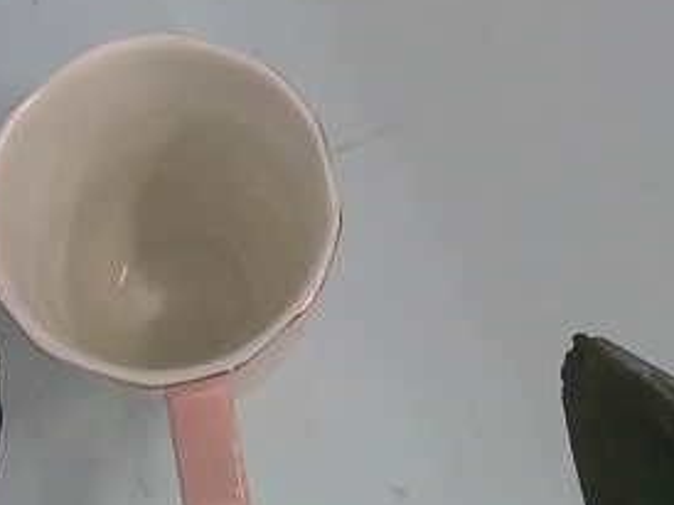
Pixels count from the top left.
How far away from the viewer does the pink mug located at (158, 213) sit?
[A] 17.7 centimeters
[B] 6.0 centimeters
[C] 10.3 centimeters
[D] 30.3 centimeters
D
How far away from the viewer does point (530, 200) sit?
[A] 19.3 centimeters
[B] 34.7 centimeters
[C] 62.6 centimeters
B
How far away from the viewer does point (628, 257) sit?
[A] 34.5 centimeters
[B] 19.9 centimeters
A
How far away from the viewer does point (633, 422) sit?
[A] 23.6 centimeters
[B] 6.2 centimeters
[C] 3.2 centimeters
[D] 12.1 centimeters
D
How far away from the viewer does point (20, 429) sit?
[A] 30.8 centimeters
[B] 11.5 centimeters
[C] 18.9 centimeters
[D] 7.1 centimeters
A
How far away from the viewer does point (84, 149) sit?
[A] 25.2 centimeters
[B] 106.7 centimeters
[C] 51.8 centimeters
A
